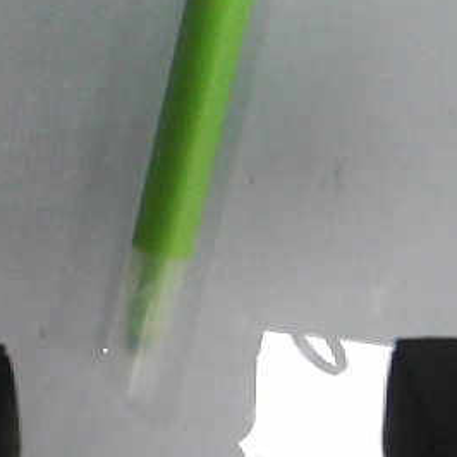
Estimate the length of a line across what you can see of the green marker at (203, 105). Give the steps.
Real size ≈ 1.6 cm
Opposite edges: (165, 97), (225, 111)
Size in the image = √((225 − 165)² + (111 − 97)²) = 62 px
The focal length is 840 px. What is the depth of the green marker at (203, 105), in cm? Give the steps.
Distance = focal length × real size ÷ size in the image = 840 × 1.6 ÷ 62 = 21.7 cm
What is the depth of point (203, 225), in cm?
22.4
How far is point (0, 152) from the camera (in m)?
0.223
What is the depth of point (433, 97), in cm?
22.2
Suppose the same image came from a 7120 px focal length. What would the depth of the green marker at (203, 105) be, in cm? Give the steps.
Distance = focal length × real size ÷ size in the image = 7120 × 1.6 ÷ 62 = 183.7 cm
